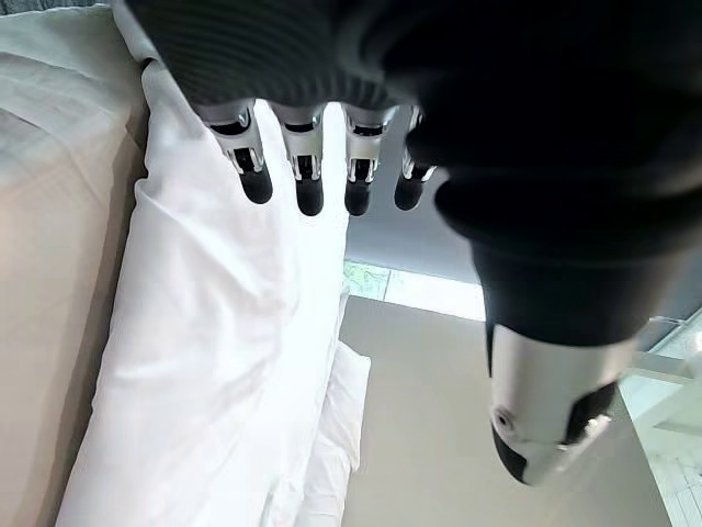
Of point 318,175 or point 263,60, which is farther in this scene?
point 318,175

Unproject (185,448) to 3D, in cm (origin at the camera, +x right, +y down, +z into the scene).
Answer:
(-14.5, 13.9, 29.2)

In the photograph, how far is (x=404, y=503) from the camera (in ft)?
3.379

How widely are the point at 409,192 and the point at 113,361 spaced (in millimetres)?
231

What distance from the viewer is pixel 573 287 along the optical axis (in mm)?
65

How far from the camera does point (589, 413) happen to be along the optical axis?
0.265 feet

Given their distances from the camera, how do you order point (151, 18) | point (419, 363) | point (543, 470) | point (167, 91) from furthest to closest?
point (419, 363)
point (167, 91)
point (543, 470)
point (151, 18)

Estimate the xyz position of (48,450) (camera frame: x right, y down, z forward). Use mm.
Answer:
(-204, 110, 225)

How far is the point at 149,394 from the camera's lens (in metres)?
0.253

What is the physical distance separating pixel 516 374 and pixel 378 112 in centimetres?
8.2

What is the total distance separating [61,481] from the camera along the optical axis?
0.785 feet

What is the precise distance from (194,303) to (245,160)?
0.561 ft

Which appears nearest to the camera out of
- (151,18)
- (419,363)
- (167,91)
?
(151,18)

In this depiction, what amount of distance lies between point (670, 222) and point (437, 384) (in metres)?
1.295

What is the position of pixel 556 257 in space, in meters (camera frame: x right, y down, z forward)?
(0.036, -0.005, 0.061)

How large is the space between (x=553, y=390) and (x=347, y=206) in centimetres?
12.4

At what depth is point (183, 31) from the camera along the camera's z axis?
0.065 metres

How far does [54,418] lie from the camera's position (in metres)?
0.225

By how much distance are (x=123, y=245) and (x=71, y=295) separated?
0.158 feet

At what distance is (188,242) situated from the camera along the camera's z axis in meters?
0.259

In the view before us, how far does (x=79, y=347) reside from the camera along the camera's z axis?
0.234 metres

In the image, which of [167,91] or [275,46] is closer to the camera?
[275,46]

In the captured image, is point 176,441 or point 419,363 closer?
point 176,441
